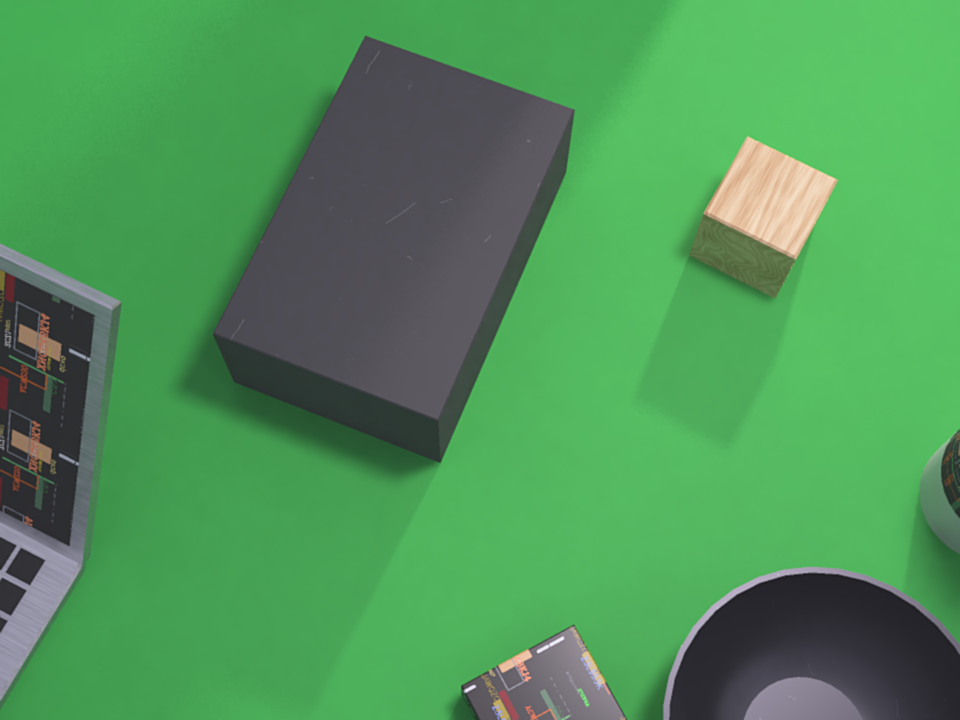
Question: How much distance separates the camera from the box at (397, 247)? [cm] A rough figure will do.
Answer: 79 centimeters

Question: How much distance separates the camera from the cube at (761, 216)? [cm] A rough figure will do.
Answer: 82 centimeters

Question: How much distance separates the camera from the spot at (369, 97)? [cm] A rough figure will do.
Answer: 83 centimeters

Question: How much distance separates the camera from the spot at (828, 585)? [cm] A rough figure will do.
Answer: 76 centimeters

